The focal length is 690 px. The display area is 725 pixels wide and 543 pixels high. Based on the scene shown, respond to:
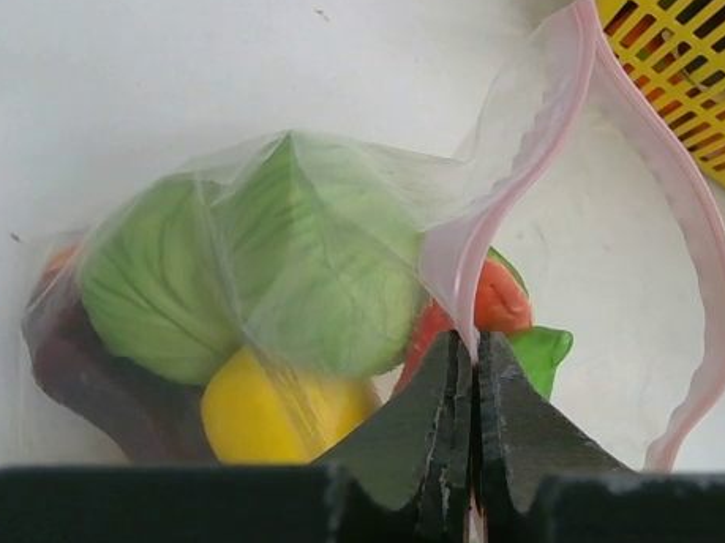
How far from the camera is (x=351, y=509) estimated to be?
0.123ft

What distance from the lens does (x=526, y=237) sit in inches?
18.50

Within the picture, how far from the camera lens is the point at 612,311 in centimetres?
47.0

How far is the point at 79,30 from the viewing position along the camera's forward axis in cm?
44.3

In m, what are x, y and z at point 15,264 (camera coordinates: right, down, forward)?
(-0.188, -0.004, 0.399)

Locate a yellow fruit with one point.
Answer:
(272, 414)

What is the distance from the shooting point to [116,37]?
44.6 centimetres

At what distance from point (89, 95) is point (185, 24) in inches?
3.04

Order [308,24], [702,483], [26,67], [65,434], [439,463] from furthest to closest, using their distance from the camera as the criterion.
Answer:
1. [308,24]
2. [26,67]
3. [65,434]
4. [439,463]
5. [702,483]

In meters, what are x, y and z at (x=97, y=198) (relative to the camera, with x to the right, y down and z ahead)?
(-0.153, -0.042, 0.418)

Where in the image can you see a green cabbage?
(264, 264)

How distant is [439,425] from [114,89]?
0.40 metres

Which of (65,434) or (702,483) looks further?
(65,434)

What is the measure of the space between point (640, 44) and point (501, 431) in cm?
41.0

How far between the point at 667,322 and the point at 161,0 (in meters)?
0.41

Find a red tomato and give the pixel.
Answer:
[501, 300]

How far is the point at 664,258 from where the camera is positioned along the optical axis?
0.49 meters

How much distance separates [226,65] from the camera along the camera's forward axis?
1.499 feet

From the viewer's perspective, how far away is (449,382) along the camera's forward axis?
0.11 m

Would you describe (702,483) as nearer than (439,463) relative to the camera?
Yes
